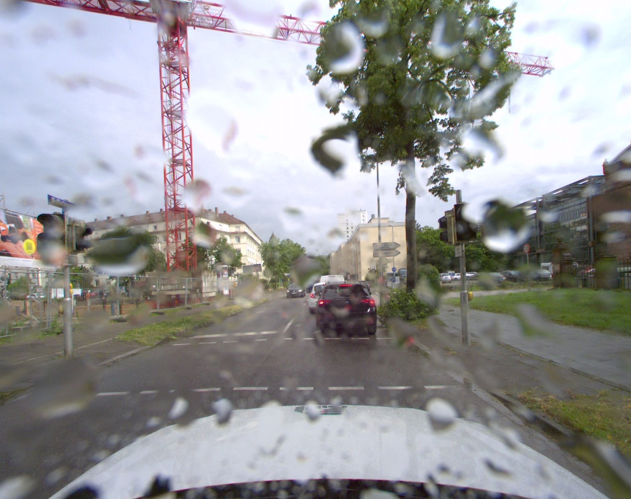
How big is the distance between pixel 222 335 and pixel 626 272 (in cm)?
2000

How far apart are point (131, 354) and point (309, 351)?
4.48 m

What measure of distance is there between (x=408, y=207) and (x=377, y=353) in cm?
491

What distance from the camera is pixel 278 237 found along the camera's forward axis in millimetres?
68494

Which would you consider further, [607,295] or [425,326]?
[607,295]

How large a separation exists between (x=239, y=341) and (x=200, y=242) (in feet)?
108

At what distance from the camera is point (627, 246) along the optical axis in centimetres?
4895

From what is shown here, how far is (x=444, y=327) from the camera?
897cm

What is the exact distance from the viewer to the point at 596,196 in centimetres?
5575

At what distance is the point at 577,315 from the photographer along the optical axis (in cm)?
878

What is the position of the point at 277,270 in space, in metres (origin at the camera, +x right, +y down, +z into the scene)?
(-7.60, 4.34, 64.91)

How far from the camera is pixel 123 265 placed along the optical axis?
43.6 metres

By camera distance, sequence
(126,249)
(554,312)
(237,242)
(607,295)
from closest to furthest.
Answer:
(554,312)
(607,295)
(126,249)
(237,242)

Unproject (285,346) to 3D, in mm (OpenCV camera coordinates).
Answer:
(-832, 2619, 8609)

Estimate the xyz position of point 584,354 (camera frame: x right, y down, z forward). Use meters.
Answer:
(4.49, 1.74, 5.23)

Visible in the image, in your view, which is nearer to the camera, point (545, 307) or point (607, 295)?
point (545, 307)

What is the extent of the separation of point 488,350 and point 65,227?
900 centimetres

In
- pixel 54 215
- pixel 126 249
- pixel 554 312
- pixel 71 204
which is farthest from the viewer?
pixel 126 249

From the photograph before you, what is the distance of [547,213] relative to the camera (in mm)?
66472

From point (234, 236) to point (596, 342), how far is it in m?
77.6

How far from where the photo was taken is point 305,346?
8.82 metres

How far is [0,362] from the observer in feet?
20.7

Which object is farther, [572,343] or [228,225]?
[228,225]
